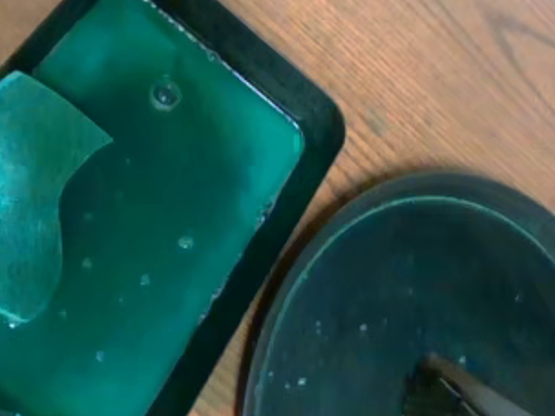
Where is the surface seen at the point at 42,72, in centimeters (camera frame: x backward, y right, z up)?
(-33.2, -13.9, 8.1)

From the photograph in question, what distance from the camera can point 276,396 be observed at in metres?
0.372

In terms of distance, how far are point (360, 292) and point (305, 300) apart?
0.043 meters

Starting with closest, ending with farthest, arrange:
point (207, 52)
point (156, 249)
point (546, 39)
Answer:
point (156, 249)
point (207, 52)
point (546, 39)

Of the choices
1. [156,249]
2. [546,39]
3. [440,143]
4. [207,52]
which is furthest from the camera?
[546,39]

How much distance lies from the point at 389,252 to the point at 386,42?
0.163 metres

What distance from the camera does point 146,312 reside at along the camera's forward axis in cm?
34.2

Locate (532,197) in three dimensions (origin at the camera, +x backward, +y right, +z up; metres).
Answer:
(-0.501, 0.197, 0.009)

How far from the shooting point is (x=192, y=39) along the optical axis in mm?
383

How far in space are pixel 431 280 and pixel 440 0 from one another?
9.13 inches

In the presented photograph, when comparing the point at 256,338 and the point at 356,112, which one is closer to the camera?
the point at 256,338

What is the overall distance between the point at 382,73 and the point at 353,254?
144 mm

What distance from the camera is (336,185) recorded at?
0.425 metres

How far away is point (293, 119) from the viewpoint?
1.343 feet

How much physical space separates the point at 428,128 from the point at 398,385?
19.2 cm

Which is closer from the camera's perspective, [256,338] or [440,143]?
[256,338]

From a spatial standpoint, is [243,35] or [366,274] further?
[366,274]

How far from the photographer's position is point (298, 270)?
1.273 ft

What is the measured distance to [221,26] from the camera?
0.369m

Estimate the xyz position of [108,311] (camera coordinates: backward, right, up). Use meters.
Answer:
(-0.331, -0.096, -0.059)

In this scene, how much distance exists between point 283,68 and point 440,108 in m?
0.165

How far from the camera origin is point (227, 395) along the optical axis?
0.362 meters

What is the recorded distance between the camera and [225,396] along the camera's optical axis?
1.183ft
